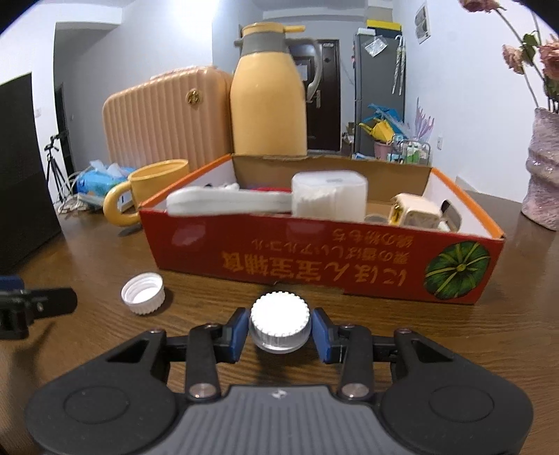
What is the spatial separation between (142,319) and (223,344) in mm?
142

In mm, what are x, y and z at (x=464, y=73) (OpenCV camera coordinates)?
(1002, -973, 883)

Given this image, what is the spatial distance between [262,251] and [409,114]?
2689mm

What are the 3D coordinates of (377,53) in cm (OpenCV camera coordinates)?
(104.4, -213.1, 204.1)

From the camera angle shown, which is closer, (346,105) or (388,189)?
(388,189)

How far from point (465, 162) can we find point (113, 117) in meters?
1.51

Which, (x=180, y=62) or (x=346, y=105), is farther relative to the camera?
(x=346, y=105)

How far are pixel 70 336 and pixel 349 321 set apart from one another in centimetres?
24.6

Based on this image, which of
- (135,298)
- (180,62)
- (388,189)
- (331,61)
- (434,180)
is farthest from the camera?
(331,61)

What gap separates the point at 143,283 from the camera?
216 mm

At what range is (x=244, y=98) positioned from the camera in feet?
1.27

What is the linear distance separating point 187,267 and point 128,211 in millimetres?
273

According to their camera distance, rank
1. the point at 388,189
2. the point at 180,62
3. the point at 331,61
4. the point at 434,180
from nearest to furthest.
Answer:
the point at 434,180, the point at 388,189, the point at 180,62, the point at 331,61

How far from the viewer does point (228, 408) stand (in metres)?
0.05

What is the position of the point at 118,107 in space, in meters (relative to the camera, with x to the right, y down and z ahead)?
(-0.343, -0.308, 0.410)

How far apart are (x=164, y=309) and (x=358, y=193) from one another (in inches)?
7.65

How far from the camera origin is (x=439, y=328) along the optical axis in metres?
0.17

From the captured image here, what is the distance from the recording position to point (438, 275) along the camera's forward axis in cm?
17.9

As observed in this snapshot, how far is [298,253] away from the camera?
0.20 meters

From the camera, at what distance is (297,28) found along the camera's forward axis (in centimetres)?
33.5

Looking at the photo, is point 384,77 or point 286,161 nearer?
point 286,161

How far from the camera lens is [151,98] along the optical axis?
395 mm

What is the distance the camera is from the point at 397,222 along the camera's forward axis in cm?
23.6
